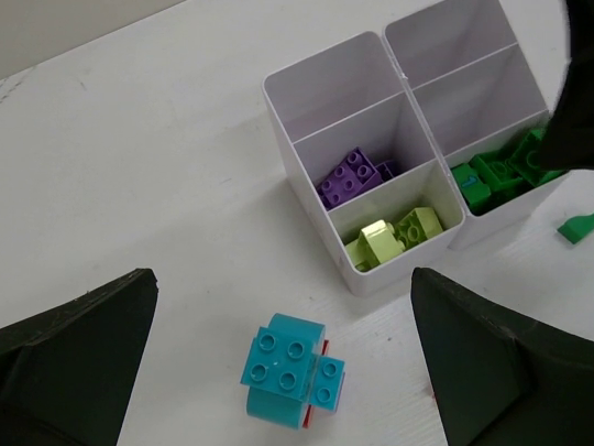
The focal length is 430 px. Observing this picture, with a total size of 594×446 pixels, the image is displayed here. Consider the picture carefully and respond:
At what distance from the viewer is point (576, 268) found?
362 millimetres

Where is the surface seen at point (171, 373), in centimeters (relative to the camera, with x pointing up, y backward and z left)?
(-12.7, -36.0, 10.6)

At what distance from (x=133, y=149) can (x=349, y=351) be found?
0.304 m

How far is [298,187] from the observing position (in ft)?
1.228

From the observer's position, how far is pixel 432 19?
0.331 m

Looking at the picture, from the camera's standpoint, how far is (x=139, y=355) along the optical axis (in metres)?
0.137

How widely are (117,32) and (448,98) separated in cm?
41.6

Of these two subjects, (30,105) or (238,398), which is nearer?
(238,398)

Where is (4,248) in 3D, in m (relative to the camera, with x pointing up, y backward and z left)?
(-0.025, -0.425, 0.292)

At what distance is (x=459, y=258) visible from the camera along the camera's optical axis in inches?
14.79

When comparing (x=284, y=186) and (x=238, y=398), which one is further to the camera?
(x=284, y=186)

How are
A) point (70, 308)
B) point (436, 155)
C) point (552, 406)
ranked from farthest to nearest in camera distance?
point (436, 155), point (70, 308), point (552, 406)

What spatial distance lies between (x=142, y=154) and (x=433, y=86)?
0.298 meters

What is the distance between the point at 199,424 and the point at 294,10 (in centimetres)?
46.0

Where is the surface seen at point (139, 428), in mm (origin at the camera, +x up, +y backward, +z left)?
(-167, -344, 128)

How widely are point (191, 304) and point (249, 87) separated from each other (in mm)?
245

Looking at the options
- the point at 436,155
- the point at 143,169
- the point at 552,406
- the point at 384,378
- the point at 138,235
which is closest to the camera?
the point at 552,406

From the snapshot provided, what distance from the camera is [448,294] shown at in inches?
4.50

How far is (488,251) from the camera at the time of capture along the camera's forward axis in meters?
0.375

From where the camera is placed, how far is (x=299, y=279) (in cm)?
38.3

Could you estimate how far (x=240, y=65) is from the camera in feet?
1.616

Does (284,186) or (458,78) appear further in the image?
(284,186)

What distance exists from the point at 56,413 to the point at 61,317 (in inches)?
0.82
